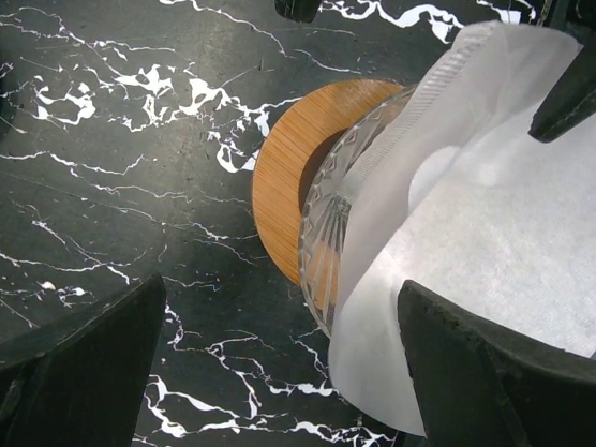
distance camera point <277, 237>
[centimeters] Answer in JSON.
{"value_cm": 18.1}
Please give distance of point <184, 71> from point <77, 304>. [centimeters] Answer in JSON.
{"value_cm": 19.1}
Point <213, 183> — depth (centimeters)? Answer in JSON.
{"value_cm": 31.7}
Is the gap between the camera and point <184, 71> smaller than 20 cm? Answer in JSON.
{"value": false}
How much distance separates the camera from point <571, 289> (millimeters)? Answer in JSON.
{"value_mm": 152}
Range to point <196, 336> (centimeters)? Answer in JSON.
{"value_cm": 32.3}
